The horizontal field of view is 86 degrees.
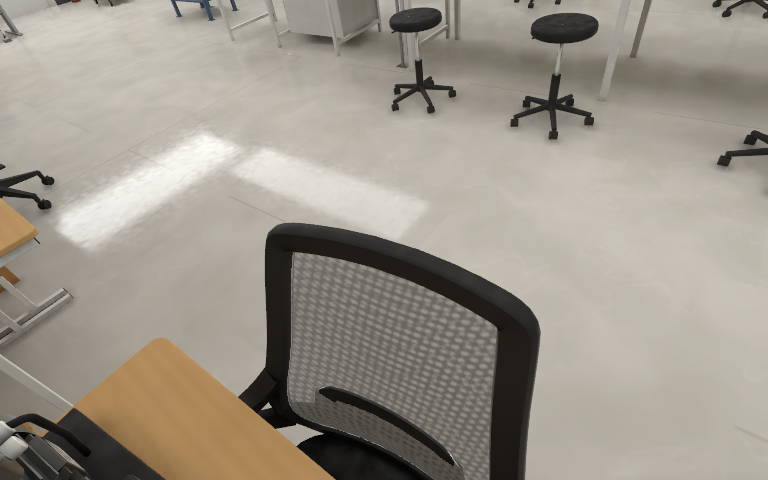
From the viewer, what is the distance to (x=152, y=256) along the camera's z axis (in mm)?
2100

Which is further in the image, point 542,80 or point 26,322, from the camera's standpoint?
point 542,80

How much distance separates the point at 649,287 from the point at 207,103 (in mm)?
3358

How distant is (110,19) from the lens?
20.563ft

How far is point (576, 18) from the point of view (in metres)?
2.173

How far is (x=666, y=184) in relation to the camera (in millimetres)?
1985

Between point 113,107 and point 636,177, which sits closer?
point 636,177

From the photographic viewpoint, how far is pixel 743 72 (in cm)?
265.3

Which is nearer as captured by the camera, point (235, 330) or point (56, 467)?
point (56, 467)

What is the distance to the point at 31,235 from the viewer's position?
3.483ft

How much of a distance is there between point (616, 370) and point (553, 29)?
1.671 m

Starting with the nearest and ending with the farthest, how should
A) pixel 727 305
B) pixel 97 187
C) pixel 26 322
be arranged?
pixel 727 305, pixel 26 322, pixel 97 187

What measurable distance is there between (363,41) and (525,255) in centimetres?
312.5

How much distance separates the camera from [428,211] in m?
2.071

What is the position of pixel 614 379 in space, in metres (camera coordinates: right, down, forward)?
(0.747, 0.452, 1.344)

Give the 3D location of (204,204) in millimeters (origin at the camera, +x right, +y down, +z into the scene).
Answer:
(-1027, -203, 2375)

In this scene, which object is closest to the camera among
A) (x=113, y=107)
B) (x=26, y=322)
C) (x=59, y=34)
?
(x=26, y=322)

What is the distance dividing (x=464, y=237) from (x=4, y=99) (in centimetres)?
499.7

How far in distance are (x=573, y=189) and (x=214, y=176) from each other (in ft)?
6.777

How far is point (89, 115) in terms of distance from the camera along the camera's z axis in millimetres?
3586

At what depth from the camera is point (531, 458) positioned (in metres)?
1.209

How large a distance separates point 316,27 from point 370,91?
1.327 m

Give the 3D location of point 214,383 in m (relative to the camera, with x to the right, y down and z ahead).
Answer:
(-0.274, 0.232, 0.672)
